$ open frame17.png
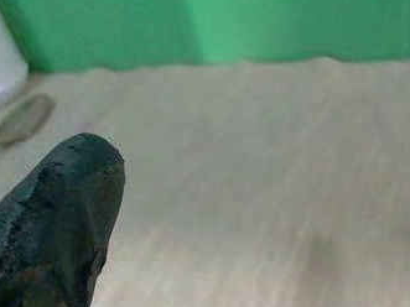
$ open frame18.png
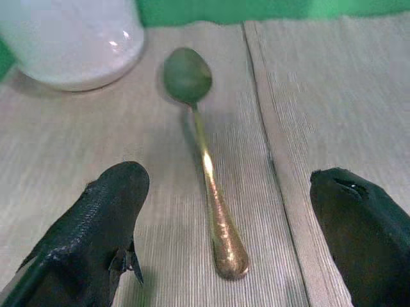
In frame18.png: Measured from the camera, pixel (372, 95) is 21.9 centimetres away.
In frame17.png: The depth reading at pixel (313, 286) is 21.6 centimetres.
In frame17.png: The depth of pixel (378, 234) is 22.8 centimetres.
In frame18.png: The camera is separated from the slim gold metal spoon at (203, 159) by 19.1 centimetres.
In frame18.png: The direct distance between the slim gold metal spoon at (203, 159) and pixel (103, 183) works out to 11.6 centimetres.
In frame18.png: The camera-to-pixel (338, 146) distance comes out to 19.4 centimetres.
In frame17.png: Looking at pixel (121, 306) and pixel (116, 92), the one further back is pixel (116, 92).
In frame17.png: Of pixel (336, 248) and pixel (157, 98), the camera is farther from pixel (157, 98).
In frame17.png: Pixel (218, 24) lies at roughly 39.2 centimetres from the camera.
